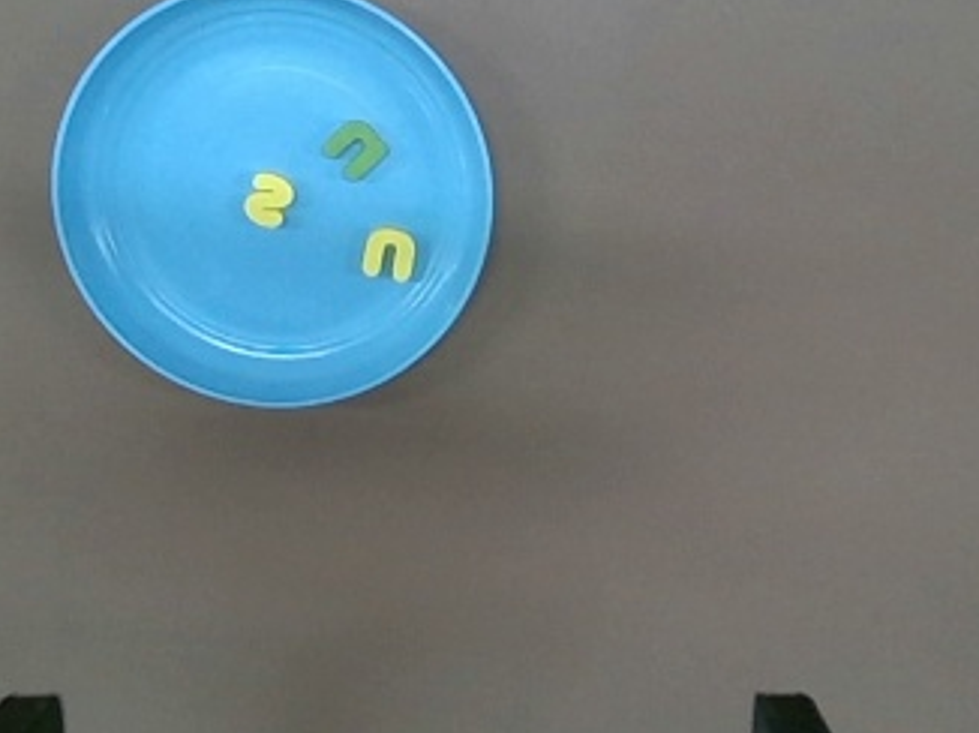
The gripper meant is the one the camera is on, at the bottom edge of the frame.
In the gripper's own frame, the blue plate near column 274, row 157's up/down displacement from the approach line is 3.3 inches up.
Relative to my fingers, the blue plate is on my left.
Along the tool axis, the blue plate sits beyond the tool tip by 15.3 inches.
